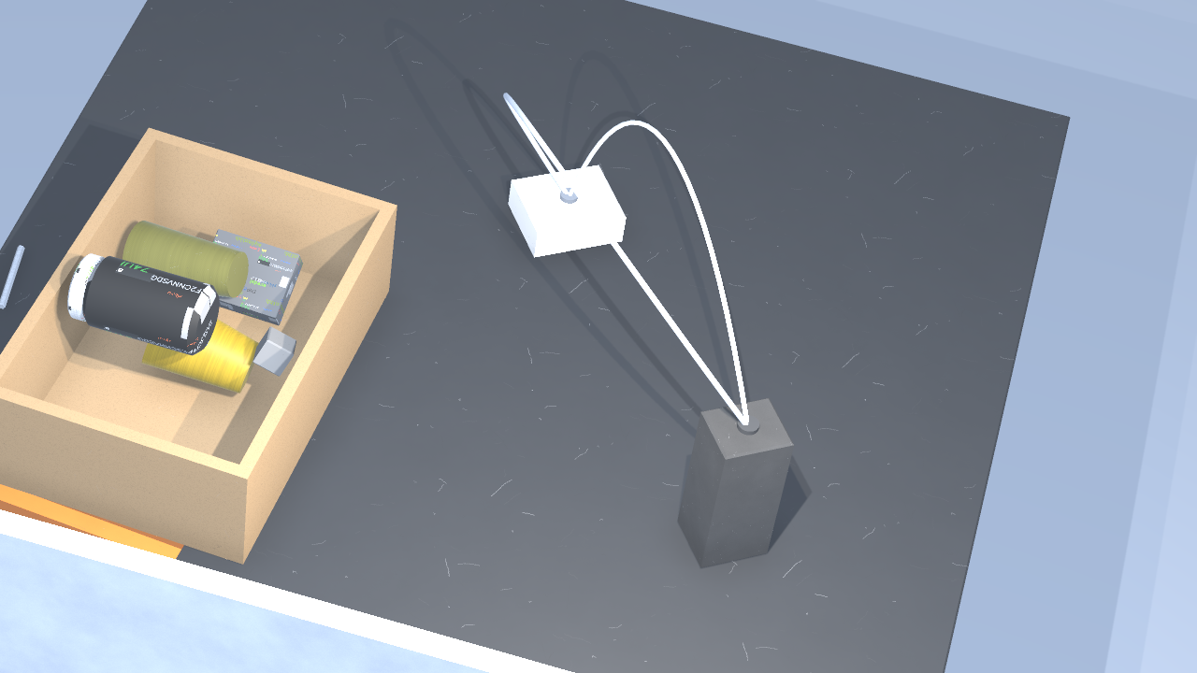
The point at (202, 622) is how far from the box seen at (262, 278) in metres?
approx. 0.83m
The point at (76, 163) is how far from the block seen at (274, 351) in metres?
approx. 0.40m
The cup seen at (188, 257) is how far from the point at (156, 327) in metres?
approx. 0.16m
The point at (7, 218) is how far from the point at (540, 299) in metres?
approx. 1.13m
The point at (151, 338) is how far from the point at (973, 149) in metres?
approx. 0.97m
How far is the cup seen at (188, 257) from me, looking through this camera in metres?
approx. 2.88m
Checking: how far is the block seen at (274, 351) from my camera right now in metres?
approx. 2.79m
